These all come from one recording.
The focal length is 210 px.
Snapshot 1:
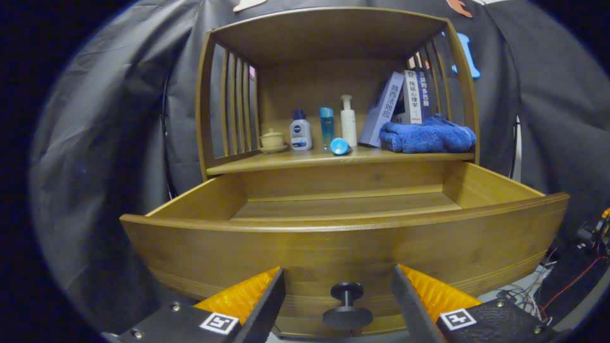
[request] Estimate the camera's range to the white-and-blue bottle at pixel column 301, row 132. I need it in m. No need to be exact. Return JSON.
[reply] {"estimate_m": 0.61}
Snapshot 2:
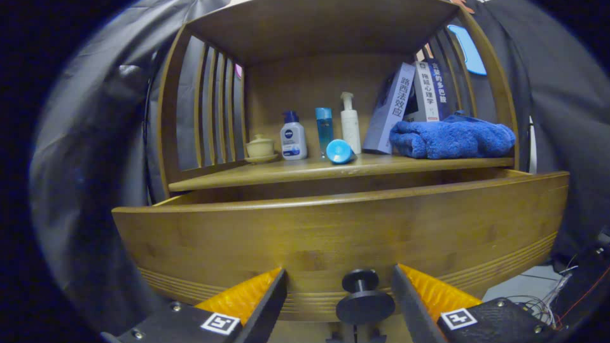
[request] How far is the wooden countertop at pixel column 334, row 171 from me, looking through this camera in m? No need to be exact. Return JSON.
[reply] {"estimate_m": 0.23}
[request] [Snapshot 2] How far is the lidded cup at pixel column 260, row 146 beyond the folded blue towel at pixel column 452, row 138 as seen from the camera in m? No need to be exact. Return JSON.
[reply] {"estimate_m": 0.30}
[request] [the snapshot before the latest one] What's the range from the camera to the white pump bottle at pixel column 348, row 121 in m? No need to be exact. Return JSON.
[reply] {"estimate_m": 0.61}
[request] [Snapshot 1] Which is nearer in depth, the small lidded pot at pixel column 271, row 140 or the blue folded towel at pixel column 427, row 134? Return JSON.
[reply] {"estimate": "blue folded towel"}
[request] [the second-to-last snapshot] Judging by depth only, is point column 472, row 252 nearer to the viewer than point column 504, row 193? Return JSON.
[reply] {"estimate": true}
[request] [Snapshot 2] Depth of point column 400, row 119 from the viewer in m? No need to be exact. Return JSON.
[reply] {"estimate_m": 0.39}
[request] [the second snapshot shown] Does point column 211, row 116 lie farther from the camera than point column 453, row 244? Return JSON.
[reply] {"estimate": true}
